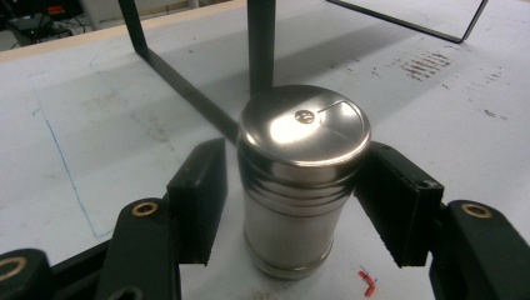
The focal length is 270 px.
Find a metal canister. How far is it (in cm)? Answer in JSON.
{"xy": [304, 138], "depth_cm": 6.9}
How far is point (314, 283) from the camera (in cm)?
12.6
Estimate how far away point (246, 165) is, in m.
0.073
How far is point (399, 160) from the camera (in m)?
0.082
